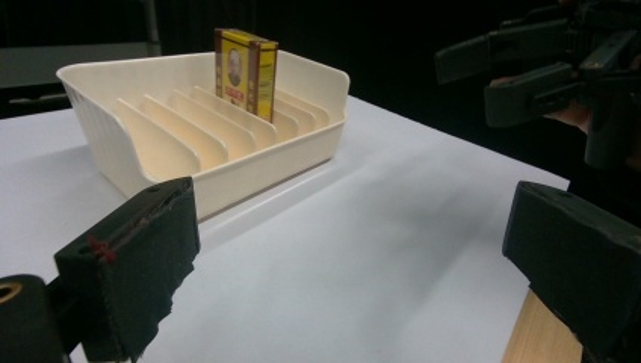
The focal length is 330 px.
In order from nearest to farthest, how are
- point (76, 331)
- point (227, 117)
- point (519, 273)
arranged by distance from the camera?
point (76, 331)
point (519, 273)
point (227, 117)

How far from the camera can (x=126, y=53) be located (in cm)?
159.3

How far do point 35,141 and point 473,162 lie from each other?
1.633 ft

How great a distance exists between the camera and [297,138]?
0.299 m

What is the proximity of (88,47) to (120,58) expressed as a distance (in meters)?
0.137

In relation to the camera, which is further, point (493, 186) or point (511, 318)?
point (493, 186)

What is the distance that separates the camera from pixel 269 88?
0.970 ft

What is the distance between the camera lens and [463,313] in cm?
22.5

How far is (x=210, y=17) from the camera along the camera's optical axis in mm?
2303

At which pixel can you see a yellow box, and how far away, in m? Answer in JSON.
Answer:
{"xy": [247, 71], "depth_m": 0.286}

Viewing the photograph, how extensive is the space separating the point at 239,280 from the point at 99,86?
0.672 ft

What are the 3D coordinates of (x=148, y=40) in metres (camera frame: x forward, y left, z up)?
(1.615, 0.851, 0.703)

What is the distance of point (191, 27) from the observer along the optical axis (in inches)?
88.08

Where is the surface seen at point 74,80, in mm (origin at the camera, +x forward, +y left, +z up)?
(258, 195, 80)

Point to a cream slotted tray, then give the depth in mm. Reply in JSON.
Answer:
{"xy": [227, 185], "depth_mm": 261}

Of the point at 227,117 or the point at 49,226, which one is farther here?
the point at 227,117

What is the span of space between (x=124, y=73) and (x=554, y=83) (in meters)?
0.320

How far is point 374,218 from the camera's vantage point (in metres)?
0.301

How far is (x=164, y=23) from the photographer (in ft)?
6.890
